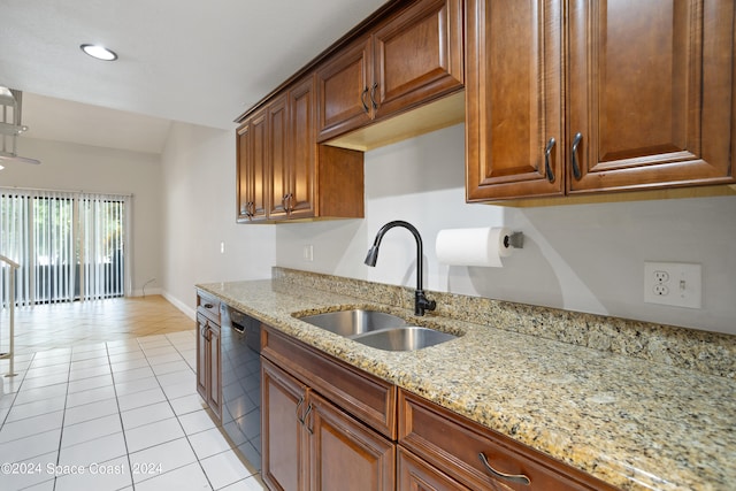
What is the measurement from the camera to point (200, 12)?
1572 millimetres

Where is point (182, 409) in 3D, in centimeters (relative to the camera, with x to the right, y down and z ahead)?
(-132, 117, 247)

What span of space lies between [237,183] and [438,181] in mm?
1768

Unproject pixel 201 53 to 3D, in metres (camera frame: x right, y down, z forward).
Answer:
(-0.91, -1.05, 1.90)

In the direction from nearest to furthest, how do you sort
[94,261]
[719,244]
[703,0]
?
[703,0] < [719,244] < [94,261]

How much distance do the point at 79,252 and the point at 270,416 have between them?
671cm

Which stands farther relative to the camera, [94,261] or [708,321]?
[94,261]

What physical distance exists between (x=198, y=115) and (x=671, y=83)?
10.0ft

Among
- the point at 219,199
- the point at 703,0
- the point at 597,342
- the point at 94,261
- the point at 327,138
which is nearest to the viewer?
the point at 703,0

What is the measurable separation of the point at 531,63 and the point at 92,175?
306 inches

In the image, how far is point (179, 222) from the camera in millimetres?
5809

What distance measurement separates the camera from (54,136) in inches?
234

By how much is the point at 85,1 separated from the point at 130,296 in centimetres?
666

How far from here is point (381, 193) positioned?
1943 millimetres

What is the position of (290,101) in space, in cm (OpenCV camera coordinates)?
(-45, -83, 201)

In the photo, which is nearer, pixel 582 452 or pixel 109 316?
pixel 582 452

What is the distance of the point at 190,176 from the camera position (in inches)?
206

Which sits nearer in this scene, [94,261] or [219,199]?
[219,199]

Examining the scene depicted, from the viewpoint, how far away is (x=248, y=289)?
2.33 metres

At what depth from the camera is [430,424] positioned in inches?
33.4

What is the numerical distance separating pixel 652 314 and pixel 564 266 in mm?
276

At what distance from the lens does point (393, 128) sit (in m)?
1.60

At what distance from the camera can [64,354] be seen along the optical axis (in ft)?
11.8
